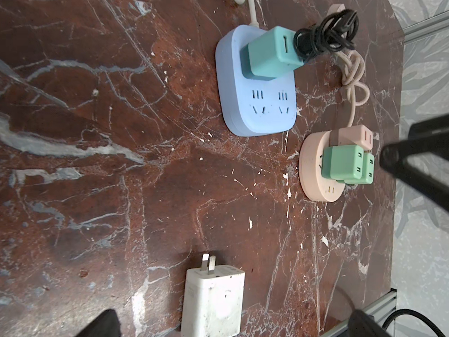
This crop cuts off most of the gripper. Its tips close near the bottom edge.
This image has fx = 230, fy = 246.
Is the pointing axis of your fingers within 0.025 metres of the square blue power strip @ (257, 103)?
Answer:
No
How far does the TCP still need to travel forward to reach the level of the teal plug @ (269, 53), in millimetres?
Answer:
161 millimetres
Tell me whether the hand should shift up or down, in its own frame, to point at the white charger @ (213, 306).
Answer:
Down
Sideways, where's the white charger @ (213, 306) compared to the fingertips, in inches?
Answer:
0.8 inches left
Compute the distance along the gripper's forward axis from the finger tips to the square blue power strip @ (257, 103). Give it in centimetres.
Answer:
18.9 centimetres
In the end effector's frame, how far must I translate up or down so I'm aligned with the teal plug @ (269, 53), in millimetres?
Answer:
97 millimetres up
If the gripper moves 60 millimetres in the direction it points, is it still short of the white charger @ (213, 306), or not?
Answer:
Yes
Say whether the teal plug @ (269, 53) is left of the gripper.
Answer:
No
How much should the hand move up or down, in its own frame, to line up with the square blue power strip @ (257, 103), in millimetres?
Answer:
56 millimetres up
